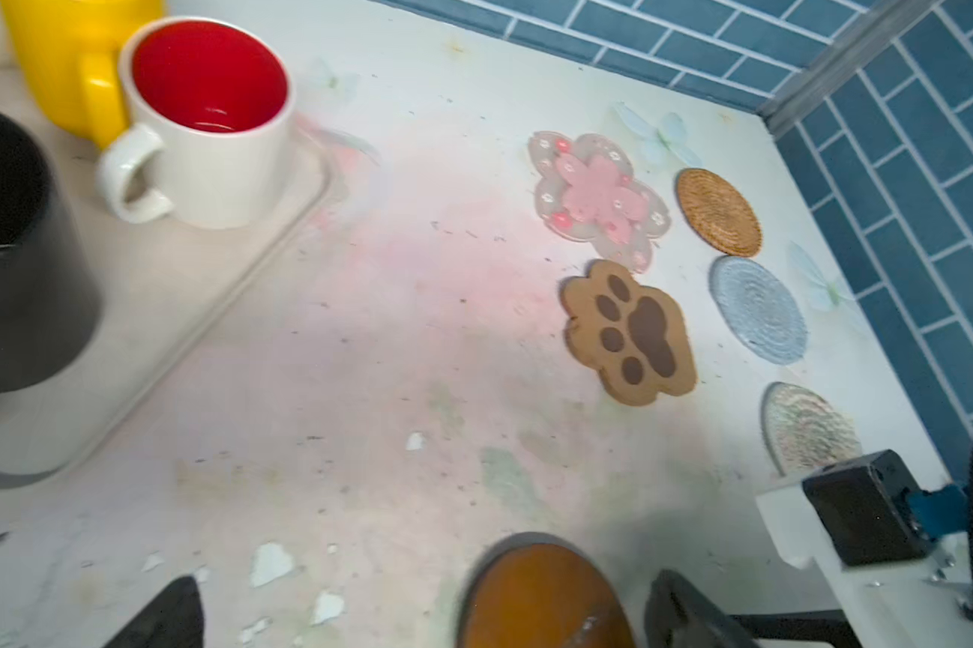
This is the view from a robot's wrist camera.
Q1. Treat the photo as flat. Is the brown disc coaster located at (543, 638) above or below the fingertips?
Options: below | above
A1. below

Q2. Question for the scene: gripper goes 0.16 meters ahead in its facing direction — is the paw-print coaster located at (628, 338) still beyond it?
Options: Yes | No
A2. Yes

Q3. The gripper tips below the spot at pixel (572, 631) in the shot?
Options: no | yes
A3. no

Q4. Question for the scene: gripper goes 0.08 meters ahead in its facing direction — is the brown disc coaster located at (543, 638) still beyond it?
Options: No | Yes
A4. Yes

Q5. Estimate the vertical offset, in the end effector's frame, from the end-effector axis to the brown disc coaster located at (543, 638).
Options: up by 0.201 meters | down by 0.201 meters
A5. down by 0.201 meters

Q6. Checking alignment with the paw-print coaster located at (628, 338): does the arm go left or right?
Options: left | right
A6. right

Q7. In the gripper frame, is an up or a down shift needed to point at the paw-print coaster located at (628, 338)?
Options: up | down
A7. down

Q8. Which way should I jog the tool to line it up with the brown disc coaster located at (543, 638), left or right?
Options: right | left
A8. right

